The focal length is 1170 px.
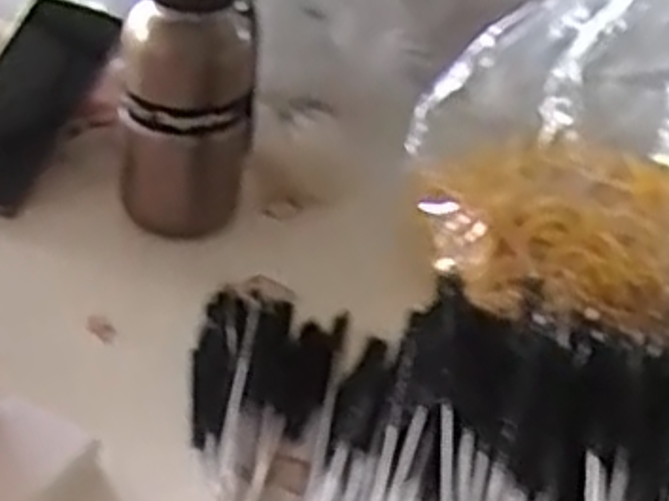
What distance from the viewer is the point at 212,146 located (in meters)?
0.69

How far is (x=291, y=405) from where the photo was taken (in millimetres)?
586

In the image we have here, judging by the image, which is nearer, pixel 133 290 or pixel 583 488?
pixel 583 488

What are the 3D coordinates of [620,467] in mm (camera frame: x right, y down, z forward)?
(116, 89, 490)

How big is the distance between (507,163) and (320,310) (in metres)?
0.13

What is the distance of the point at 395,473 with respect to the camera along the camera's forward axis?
0.53 metres

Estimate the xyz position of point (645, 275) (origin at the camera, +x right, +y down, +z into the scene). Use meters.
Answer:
(0.162, 0.013, 0.629)

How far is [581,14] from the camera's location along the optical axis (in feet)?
2.24

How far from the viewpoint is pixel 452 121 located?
699 millimetres

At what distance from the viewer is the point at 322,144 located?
74.5 centimetres

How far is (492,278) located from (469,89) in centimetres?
12.2

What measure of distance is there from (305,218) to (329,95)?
0.11 meters

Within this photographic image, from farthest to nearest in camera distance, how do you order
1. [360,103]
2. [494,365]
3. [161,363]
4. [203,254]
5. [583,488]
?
[360,103]
[203,254]
[161,363]
[494,365]
[583,488]

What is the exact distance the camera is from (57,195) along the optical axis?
2.445 ft

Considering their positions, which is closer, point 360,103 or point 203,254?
point 203,254

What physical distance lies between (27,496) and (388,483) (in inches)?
6.34

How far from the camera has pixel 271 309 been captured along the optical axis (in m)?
0.63

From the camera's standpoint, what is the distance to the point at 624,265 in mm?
625

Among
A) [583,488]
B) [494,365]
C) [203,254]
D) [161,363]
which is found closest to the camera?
[583,488]

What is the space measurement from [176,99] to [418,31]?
21.1cm

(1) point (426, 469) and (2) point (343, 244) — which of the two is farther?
(2) point (343, 244)

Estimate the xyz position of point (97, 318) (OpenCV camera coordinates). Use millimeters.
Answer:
(-132, 38, 642)

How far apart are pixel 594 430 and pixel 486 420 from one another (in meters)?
0.04
